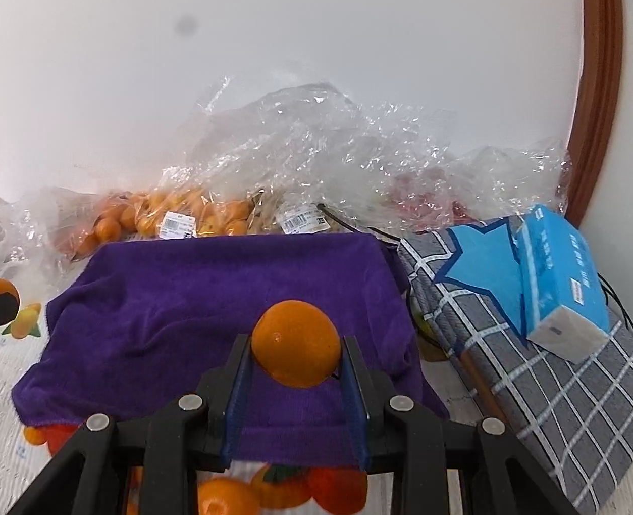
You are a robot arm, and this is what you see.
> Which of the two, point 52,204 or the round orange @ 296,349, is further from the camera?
point 52,204
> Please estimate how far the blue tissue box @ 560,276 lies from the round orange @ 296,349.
approximately 25.2 centimetres
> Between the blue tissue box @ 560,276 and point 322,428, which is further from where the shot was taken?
the blue tissue box @ 560,276
